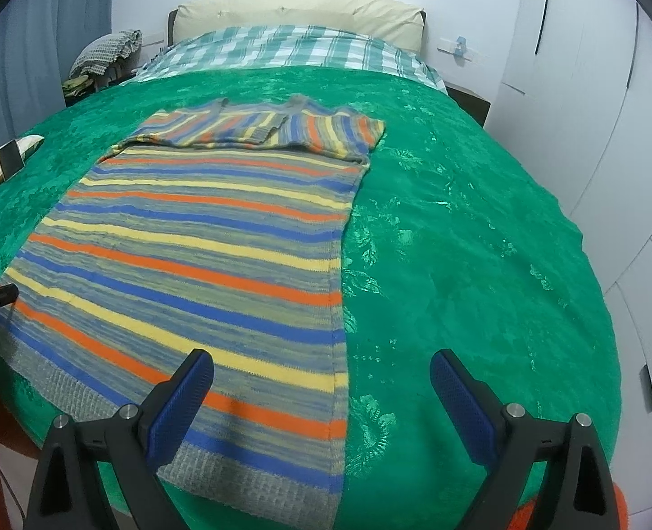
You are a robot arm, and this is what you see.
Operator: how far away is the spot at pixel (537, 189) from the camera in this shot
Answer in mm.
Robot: From where the picture was taken, the spot at pixel (537, 189) is about 341 millimetres away.
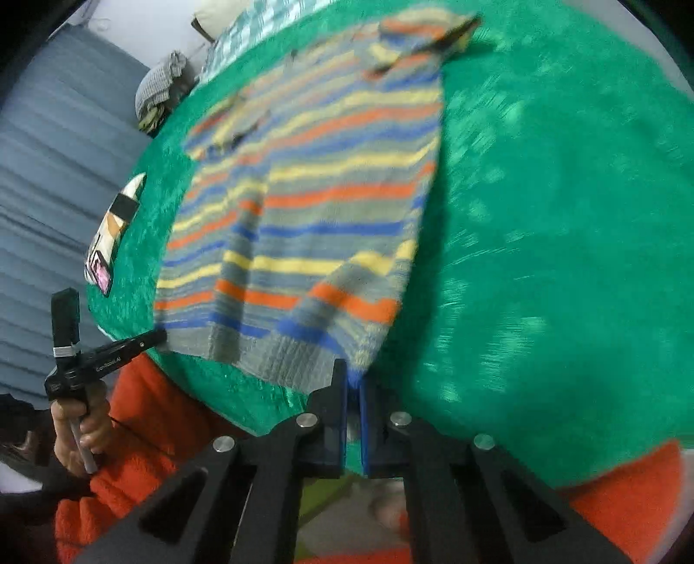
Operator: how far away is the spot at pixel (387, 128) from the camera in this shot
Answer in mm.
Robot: From where the picture was taken, the spot at pixel (387, 128) is about 169 millimetres away.
